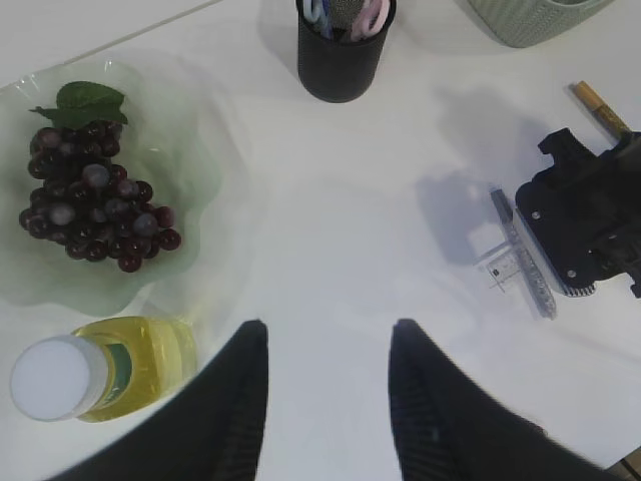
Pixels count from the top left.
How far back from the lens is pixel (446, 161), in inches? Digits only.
19.4
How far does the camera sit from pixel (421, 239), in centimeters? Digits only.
47.3
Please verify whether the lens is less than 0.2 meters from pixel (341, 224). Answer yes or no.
No.
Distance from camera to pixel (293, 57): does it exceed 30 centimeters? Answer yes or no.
Yes.
